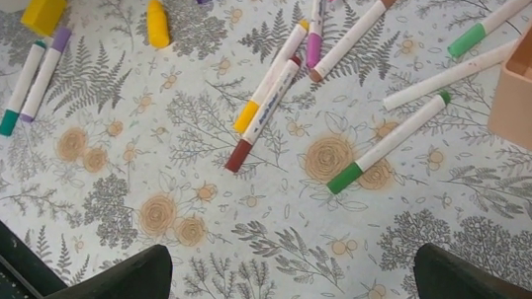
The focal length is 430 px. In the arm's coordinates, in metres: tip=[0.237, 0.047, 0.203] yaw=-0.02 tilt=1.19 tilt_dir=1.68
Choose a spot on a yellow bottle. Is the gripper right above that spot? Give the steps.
Yellow bottle: pixel (158, 23)
Going straight down, the gripper lands at: (373, 296)
Gap right in the picture ~ -0.207 m
Gap up in the picture ~ 0.289 m
Picture right, in the arm's axes = (cos(yaw), sin(yaw)) = (cos(-0.02), sin(-0.02)) = (1.000, -0.020)
Picture up, in the arm's axes = (-sin(yaw), cos(yaw)) = (0.020, 1.000)
Move = gap right * picture right + gap up * picture up = -0.207 * (1.000, -0.020) + 0.289 * (0.020, 1.000) = (-0.201, 0.293) m
Goal = tip + move = (0.237, 0.047) + (-0.201, 0.293) = (0.036, 0.340) m
Length of the move = sqrt((-0.201)**2 + 0.293**2) = 0.355 m
Lined up (within 0.02 m)? 0.355 >= 0.02, so no
